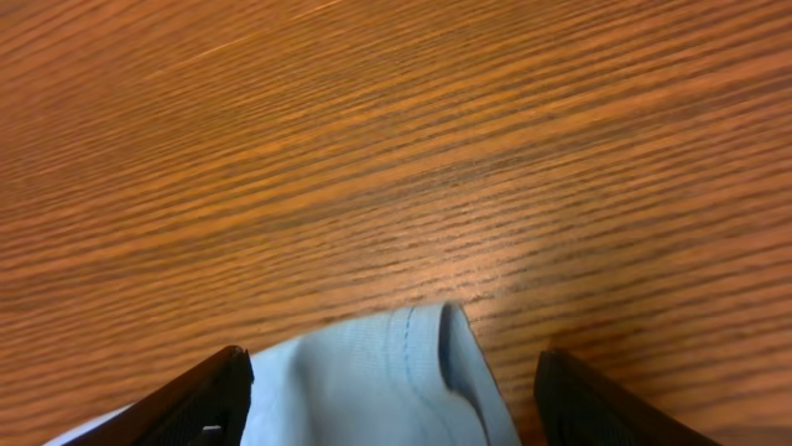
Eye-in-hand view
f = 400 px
The end effector points straight at the fabric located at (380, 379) after shifting 3 mm to the left and 18 mm down.
